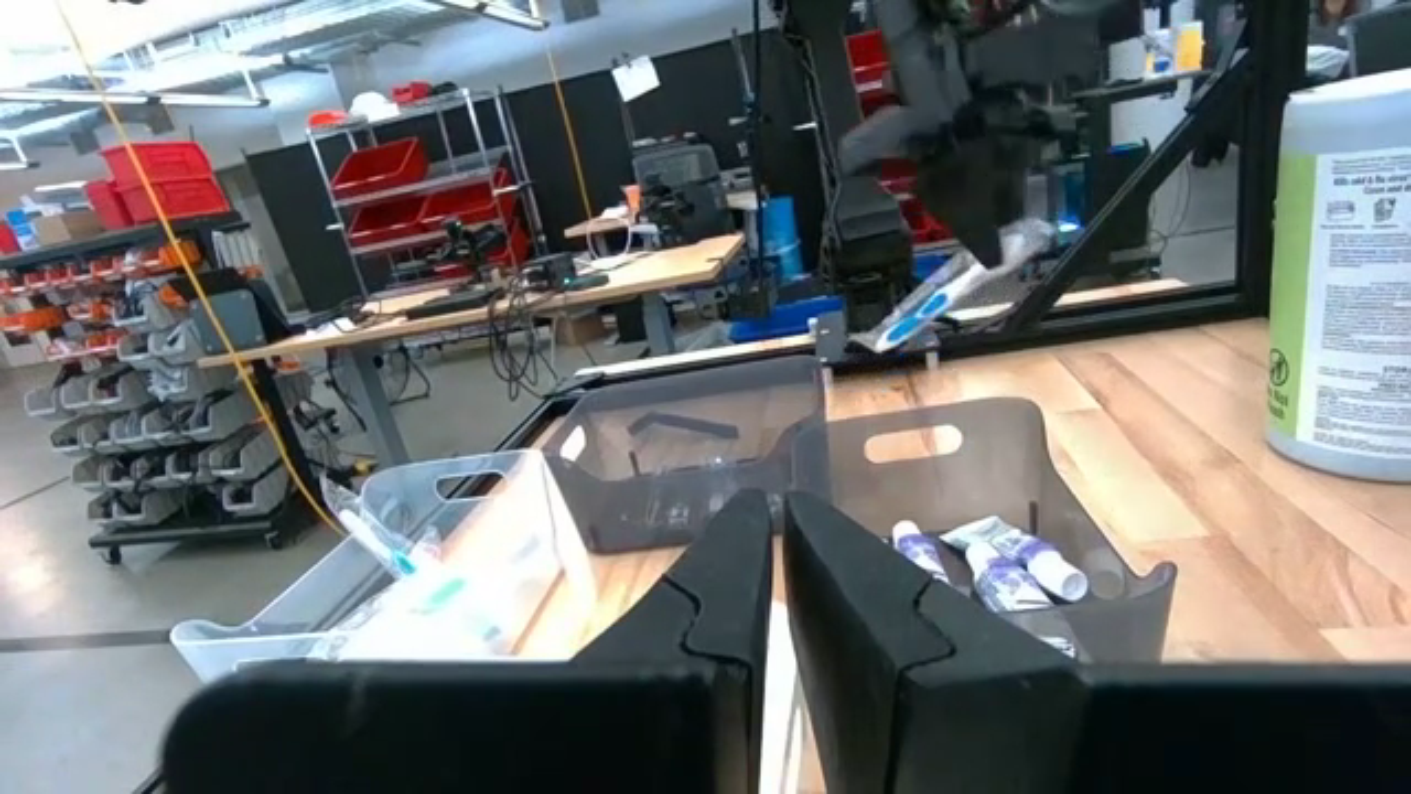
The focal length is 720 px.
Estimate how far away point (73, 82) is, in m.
4.224
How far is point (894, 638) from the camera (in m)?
0.063
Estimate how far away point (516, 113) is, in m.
4.633
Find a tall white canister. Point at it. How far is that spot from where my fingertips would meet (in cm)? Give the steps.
Where the fingertips would meet: at (777, 528), depth ≈ 11.0 cm
Tall white canister: at (1339, 298), depth ≈ 38.3 cm
Ahead = object depth - fingertip depth = 38.3 - 11.0 = 27.3 cm
Right of the fingertips ≈ 33.0 cm
Down from the fingertips ≈ -7.6 cm
Total distance = sqrt(ahead^2 + right^2 + down^2) = sqrt(27.3^2 + 33.0^2 + (-7.6)^2) = 43.5 cm
